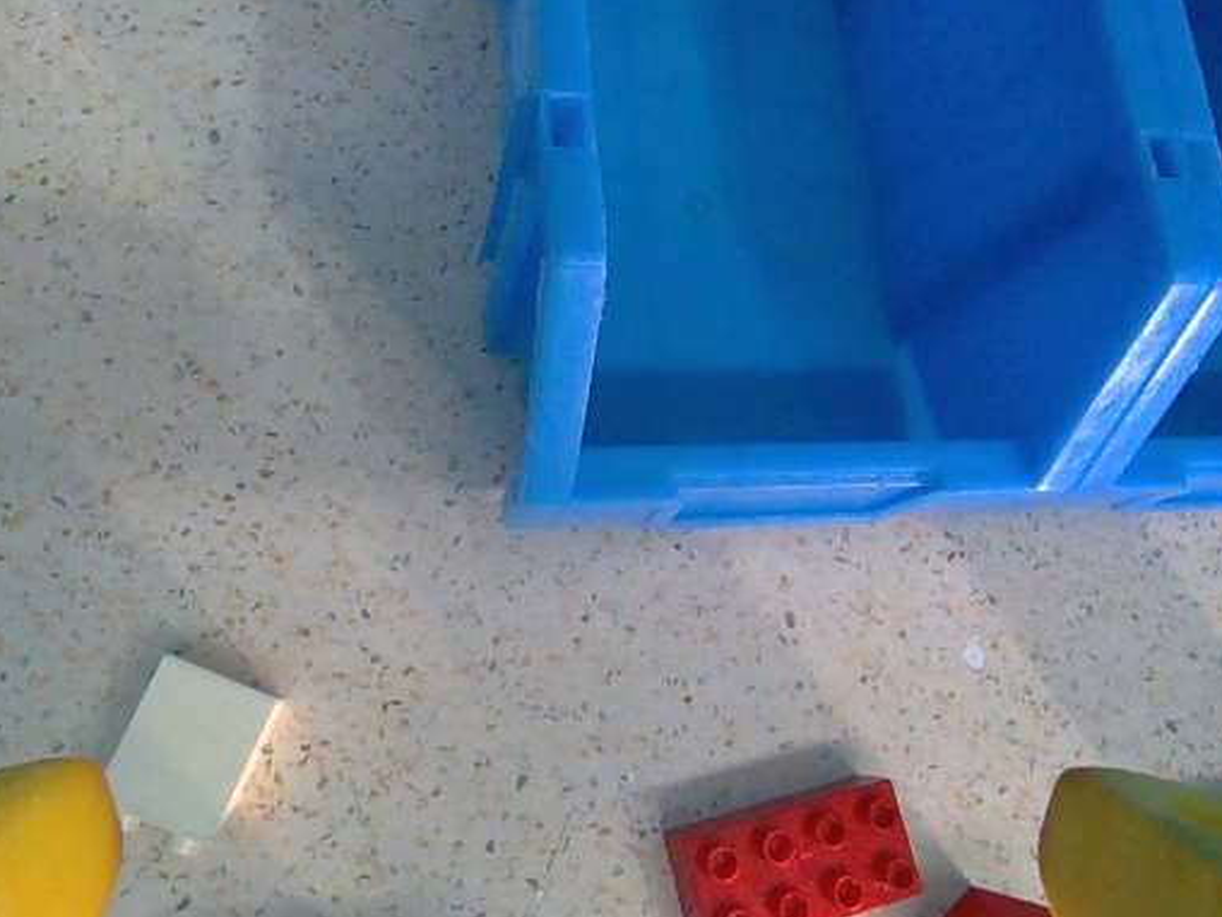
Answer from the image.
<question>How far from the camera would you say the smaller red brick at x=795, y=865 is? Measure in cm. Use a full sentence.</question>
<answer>The z-distance from the camera to the smaller red brick at x=795, y=865 is 25.1 centimeters.</answer>
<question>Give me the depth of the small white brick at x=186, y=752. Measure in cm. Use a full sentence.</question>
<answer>The range from the camera to the small white brick at x=186, y=752 is 23.3 centimeters.</answer>
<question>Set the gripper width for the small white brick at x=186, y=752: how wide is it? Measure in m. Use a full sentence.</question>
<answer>From the image, the width of the small white brick at x=186, y=752 is estimated at 0.032 meters.</answer>
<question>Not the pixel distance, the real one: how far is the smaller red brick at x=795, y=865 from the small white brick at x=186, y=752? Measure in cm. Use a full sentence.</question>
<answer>Measured in 3D, the distance from the smaller red brick at x=795, y=865 to the small white brick at x=186, y=752 is 16.1 centimeters.</answer>
